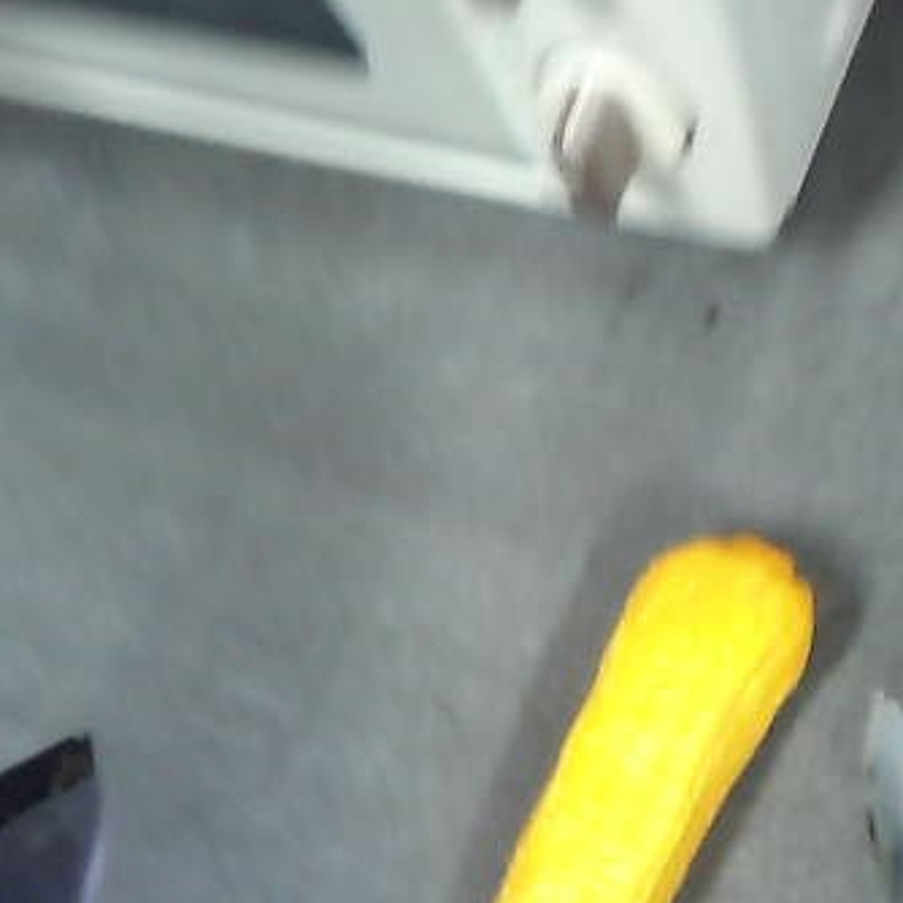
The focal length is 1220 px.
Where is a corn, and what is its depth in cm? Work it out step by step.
Position in the image: (704, 661)
Endpoints: (554, 773), (699, 846)
Apparent size = sqrt((699 - 554)^2 + (846 - 773)^2) = 162 px
Real size ≈ 3.6 cm
Distance = focal length * real size / apparent size = 1220 * 3.6 / 162 = 27.1 cm
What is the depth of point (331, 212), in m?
0.383
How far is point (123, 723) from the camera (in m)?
0.350
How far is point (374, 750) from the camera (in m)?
0.326
